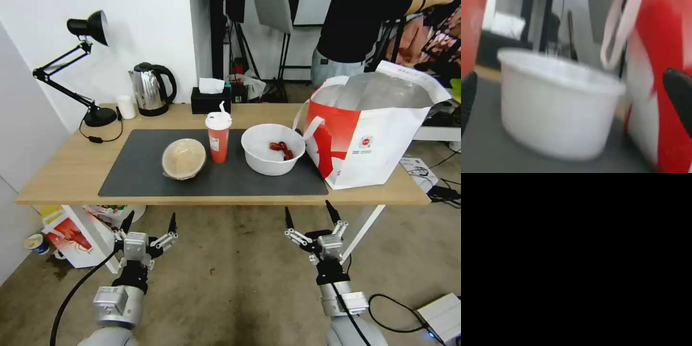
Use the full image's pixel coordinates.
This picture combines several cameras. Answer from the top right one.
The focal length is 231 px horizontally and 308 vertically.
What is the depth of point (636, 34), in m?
0.360
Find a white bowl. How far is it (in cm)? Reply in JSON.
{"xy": [557, 102], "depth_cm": 32.4}
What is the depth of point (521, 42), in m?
0.854
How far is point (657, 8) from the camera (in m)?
0.317
